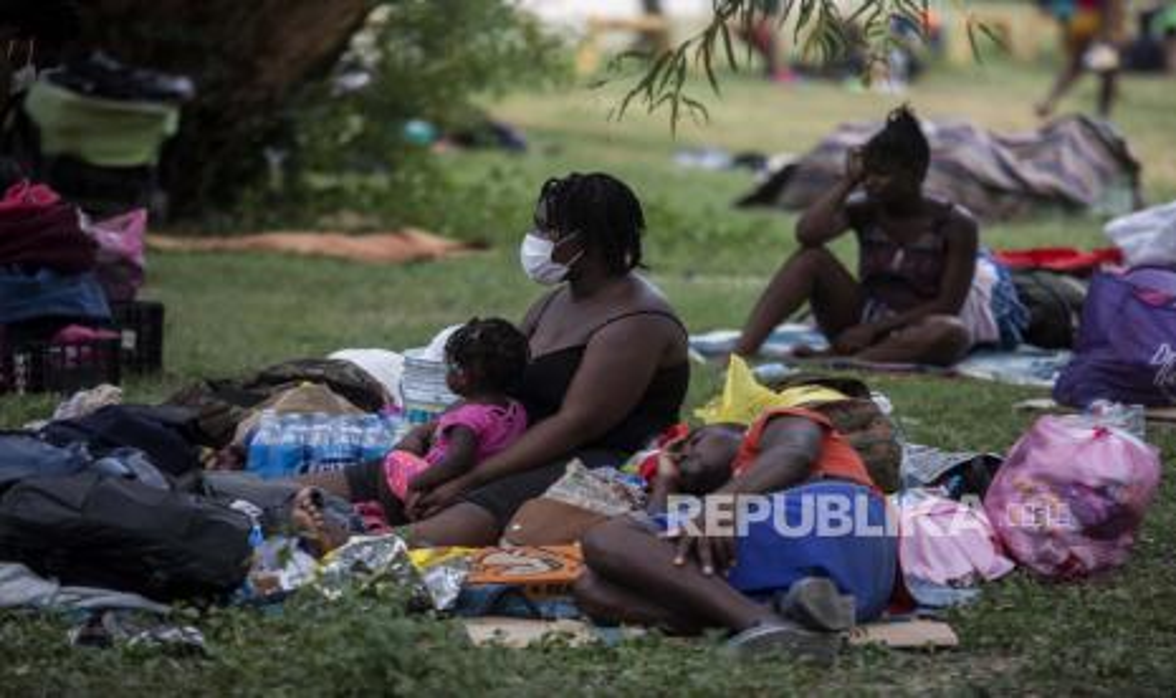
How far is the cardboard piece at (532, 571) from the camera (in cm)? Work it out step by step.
Edge pixels: (467, 573), (583, 568)
Real size: about 29.0 cm
Size in pixels = sqrt((583 - 467)^2 + (573 - 568)^2) = 116 px
Focal length: about 3940 px
Depth = focal length * real size / size in pixels = 3940 * 29.0 / 116 = 985.0 cm
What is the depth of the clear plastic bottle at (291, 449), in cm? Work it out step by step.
Edge pixels: (291, 413), (291, 476)
Real size: about 18.7 cm
Size in pixels = 476 - 413 = 63 px
Depth = focal length * real size / size in pixels = 3940 * 18.7 / 63 = 1169.5 cm
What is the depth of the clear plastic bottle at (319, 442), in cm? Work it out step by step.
Edge pixels: (320, 412), (320, 471)
Real size: about 17.5 cm
Size in pixels = 471 - 412 = 59 px
Depth = focal length * real size / size in pixels = 3940 * 17.5 / 59 = 1168.6 cm
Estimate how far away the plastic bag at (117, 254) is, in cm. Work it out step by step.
Edge pixels: (123, 213), (123, 300)
Real size: about 35.8 cm
Size in pixels = 300 - 213 = 87 px
Depth = focal length * real size / size in pixels = 3940 * 35.8 / 87 = 1621.3 cm
